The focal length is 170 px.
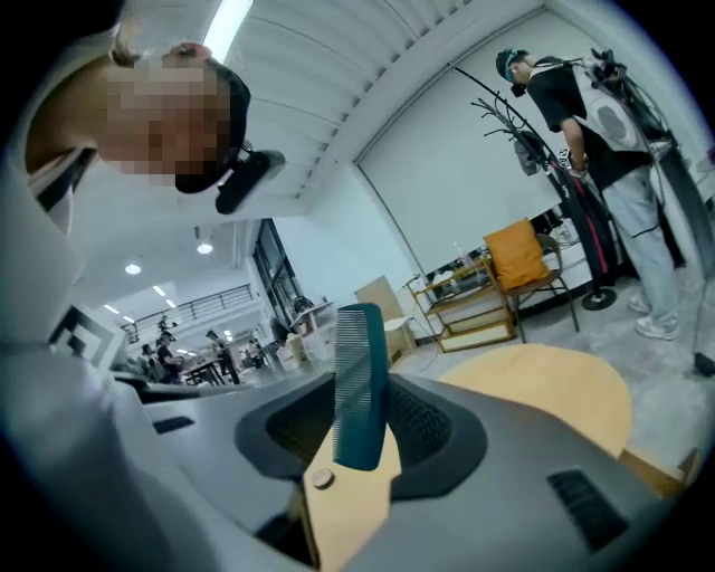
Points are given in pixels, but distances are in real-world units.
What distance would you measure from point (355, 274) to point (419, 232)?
3.296ft

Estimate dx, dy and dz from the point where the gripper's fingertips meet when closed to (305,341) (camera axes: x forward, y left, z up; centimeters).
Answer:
(262.0, 96.1, -82.6)

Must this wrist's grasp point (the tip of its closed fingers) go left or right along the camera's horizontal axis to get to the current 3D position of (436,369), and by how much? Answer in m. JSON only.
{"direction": "right", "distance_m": 0.630}

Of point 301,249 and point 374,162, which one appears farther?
point 301,249

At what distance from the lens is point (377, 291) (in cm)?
213.3

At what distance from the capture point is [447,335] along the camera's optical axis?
1.566 meters

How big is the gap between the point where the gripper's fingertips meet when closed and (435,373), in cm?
142.0

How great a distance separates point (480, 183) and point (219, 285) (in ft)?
23.974

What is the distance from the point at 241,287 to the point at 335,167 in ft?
18.271

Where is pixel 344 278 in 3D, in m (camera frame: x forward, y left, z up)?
(2.488, 0.262, 0.165)

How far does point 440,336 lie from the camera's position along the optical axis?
151.0cm

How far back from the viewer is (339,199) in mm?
2148

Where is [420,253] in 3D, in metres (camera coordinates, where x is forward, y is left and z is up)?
(1.836, -0.664, 0.420)

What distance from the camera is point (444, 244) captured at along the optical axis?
5.346 ft

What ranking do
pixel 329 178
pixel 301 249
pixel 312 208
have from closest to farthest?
pixel 329 178 < pixel 312 208 < pixel 301 249

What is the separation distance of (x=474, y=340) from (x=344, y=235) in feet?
6.428

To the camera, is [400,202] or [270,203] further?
[270,203]

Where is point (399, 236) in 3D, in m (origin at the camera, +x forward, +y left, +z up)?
(1.864, -0.427, 0.618)

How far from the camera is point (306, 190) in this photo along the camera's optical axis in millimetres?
2363

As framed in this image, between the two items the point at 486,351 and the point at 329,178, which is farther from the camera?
the point at 329,178

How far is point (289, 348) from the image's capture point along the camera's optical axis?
2773 millimetres

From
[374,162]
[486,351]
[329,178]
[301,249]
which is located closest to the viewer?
[486,351]

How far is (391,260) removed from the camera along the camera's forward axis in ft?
6.216

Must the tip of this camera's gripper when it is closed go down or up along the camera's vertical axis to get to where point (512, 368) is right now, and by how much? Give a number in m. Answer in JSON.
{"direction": "down", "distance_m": 0.156}

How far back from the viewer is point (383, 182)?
6.114 feet

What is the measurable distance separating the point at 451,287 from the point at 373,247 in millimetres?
1025

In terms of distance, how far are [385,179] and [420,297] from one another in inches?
58.04
